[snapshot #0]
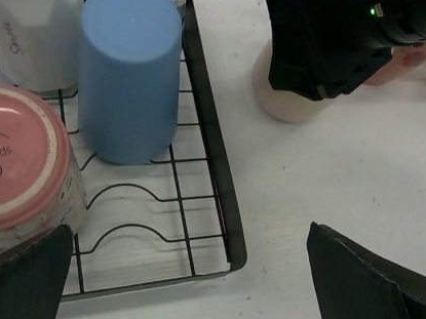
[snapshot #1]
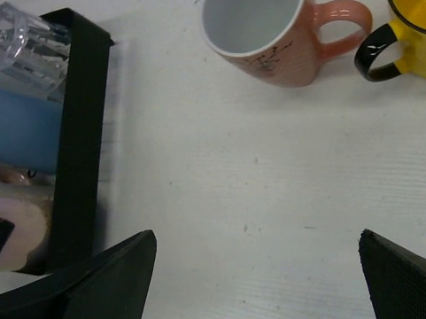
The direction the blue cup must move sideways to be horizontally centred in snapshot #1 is right.
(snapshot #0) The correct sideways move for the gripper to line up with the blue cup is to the left.
